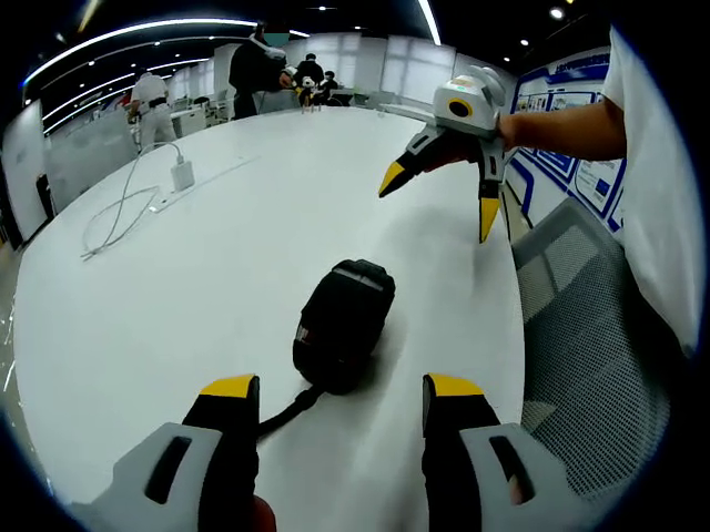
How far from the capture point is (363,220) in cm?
33.6

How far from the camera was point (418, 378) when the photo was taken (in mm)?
178

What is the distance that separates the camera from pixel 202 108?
216.7 cm

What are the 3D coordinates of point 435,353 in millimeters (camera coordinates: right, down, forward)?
(80, 78, 197)

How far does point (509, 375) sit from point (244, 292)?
286 millimetres

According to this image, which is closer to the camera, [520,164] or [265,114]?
[265,114]

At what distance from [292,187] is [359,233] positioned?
0.167m

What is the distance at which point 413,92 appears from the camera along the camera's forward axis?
13.184 ft

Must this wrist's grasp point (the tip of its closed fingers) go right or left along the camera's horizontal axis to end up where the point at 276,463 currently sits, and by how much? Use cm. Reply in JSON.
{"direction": "left", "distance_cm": 5.4}

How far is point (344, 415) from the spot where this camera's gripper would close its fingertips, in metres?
0.063

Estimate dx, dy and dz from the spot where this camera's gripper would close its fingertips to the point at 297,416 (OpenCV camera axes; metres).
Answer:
(-0.041, 0.050, 0.031)

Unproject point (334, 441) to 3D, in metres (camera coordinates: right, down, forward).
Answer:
(-0.010, 0.124, 0.135)

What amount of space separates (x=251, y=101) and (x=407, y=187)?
124.2cm

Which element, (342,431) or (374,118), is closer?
(342,431)

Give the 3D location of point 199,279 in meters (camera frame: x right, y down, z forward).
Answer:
(-0.165, 0.012, 0.223)

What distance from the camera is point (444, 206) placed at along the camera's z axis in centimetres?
41.0

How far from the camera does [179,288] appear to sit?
0.209 m

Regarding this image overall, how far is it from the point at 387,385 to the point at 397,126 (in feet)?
4.076

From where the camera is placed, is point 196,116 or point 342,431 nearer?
point 342,431

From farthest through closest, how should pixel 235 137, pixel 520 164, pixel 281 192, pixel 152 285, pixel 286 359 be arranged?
1. pixel 520 164
2. pixel 235 137
3. pixel 281 192
4. pixel 152 285
5. pixel 286 359

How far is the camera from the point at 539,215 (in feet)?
7.077

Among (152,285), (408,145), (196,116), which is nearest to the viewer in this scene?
(152,285)

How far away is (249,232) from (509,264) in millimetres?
390

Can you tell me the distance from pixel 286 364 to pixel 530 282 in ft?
1.199

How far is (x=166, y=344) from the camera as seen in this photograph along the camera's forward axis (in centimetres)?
16.3

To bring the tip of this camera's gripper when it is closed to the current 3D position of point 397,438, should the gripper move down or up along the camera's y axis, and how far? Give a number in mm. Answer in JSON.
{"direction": "down", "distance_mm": 69}

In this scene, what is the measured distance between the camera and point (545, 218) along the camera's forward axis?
0.953 ft
